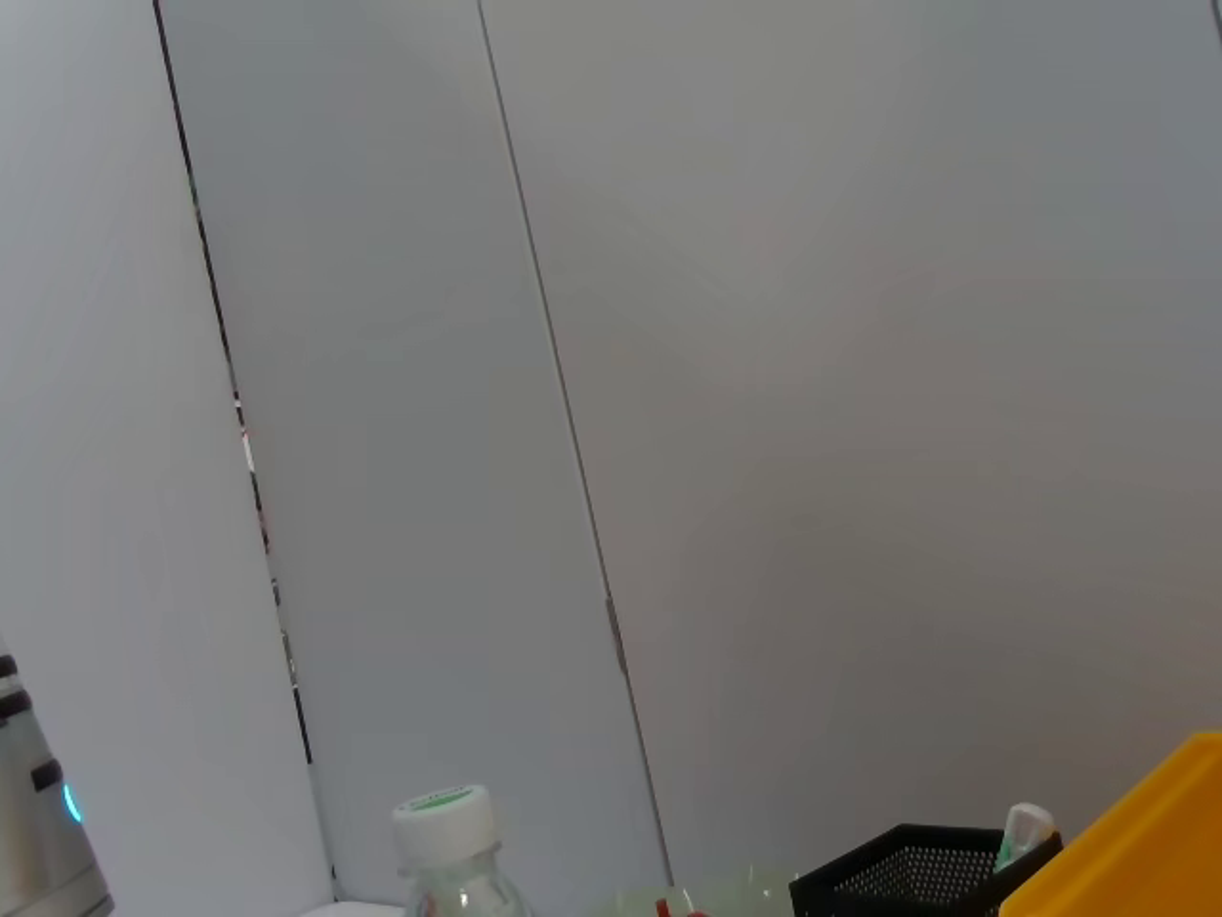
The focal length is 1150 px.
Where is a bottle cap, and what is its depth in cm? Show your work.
Position in the image: (447, 826)
Opposite edges: (396, 839), (492, 816)
Span in the image = √((492 − 396)² + (839 − 816)²) = 99 px
Real span ≈ 3.0 cm
Depth = focal length × real span ÷ span in the image = 1150 × 3.0 ÷ 99 = 34.8 cm
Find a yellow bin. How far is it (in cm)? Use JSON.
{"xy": [1148, 860], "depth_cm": 38.4}
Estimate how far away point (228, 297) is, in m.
1.009
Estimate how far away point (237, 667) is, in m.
0.974
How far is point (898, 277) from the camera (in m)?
0.561
